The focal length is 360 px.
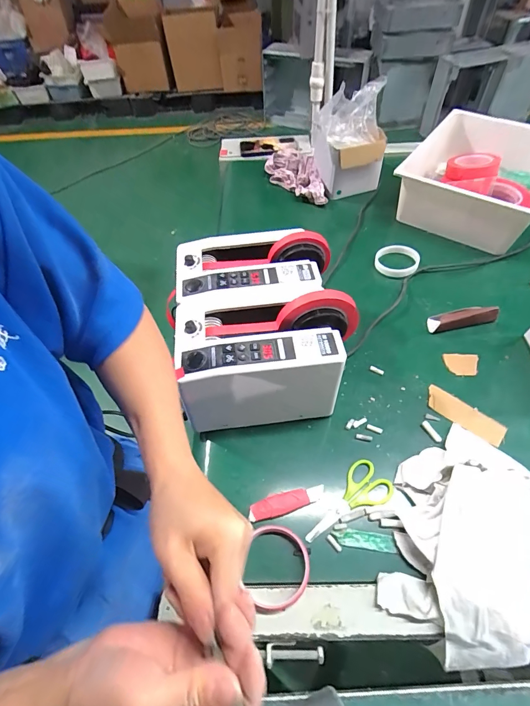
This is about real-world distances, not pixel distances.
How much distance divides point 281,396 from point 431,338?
0.316m

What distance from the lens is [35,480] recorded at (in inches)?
8.28

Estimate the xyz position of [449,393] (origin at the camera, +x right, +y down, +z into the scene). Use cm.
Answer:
(28.8, 6.3, 55.7)

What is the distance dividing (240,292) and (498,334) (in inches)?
17.74

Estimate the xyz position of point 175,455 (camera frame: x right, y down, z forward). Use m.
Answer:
(-0.065, 0.075, 0.261)

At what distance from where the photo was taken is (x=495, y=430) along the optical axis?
1.677ft

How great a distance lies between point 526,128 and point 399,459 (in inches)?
35.19

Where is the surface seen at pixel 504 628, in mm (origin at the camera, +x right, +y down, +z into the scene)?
(239, 275, 357)

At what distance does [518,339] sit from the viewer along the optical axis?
608mm

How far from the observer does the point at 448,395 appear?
0.554m

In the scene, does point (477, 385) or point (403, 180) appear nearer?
point (477, 385)

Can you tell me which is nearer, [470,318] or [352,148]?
[470,318]

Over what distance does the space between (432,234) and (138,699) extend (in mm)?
858

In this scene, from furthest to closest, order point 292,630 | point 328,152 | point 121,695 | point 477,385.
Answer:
point 328,152 > point 477,385 > point 292,630 > point 121,695

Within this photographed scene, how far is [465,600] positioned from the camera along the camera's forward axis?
0.368 meters

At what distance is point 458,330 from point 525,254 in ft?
0.978

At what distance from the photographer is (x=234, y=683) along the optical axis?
19.6 cm

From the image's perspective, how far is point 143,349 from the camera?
30.9 centimetres

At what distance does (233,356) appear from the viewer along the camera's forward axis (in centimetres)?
42.8

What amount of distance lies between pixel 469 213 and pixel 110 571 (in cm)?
83.2

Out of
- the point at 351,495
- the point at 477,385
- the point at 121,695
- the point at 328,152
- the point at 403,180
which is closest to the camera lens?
the point at 121,695

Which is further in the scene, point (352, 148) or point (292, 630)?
point (352, 148)

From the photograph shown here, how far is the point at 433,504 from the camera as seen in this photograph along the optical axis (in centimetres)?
43.8
